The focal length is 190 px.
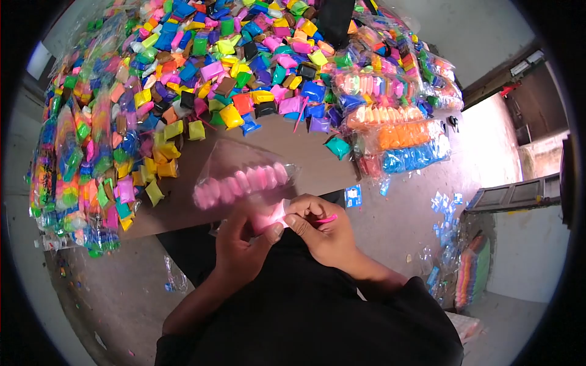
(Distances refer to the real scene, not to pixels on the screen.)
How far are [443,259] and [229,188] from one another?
1.86m

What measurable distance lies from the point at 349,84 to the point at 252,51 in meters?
0.30

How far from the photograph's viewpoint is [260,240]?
255 millimetres

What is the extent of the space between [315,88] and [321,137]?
0.456 ft

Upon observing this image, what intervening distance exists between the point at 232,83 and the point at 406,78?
0.51 m

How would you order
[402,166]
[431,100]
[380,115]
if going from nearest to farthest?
[402,166] < [380,115] < [431,100]

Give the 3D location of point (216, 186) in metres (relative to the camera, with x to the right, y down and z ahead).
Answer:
(-0.166, 0.010, 0.407)

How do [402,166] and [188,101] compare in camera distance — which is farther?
[188,101]

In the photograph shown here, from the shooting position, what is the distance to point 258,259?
0.24 m

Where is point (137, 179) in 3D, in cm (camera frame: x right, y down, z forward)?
(-41.7, -0.8, 39.0)

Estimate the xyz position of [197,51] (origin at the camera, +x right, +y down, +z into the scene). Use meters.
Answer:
(-0.265, -0.377, 0.394)

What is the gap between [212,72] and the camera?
1.398 ft

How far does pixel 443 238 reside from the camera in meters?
1.21

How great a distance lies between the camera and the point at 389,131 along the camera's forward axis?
37.1 cm

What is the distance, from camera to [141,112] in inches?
15.05

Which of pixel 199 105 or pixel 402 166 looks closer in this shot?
pixel 402 166

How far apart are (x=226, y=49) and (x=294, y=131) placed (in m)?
0.33

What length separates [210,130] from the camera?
0.47 m

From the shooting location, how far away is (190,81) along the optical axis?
1.428 ft

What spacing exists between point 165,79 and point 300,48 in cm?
42.0

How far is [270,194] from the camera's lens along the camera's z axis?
48.6 centimetres

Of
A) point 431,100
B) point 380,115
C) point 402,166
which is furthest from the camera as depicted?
point 431,100

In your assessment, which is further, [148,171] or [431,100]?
[431,100]
